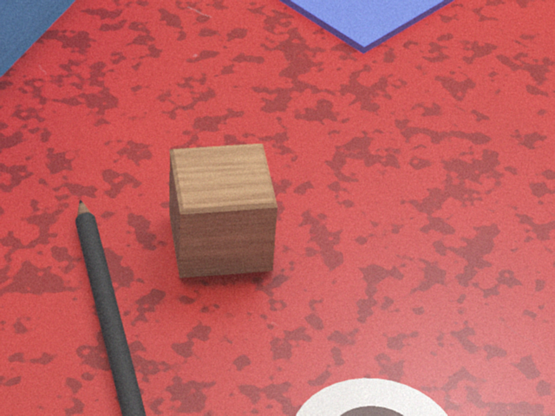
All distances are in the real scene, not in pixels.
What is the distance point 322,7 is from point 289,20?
0.016m

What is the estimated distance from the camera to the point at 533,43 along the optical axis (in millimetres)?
708

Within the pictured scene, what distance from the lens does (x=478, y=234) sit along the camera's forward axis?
61.5cm

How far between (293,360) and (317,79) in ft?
0.534

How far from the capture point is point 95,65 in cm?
67.9

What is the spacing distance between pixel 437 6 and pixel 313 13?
2.31 inches

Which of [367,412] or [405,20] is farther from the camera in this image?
[405,20]

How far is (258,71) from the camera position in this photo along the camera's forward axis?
2.239ft

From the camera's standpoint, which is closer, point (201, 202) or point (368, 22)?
point (201, 202)

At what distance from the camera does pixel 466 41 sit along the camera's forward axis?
0.707 m

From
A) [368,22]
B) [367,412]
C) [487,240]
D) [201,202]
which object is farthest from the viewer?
[368,22]

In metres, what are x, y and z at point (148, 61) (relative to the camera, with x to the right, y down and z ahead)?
(-0.056, -0.064, 0.684)

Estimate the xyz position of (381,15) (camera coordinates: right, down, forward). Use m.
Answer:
(0.047, -0.087, 0.711)

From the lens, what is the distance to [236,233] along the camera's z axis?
57.5 centimetres

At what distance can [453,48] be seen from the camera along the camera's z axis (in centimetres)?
70.2

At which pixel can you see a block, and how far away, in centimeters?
(222, 210), 56.7 centimeters

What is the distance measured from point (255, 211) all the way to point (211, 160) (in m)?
0.029

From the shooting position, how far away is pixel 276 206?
1.868ft
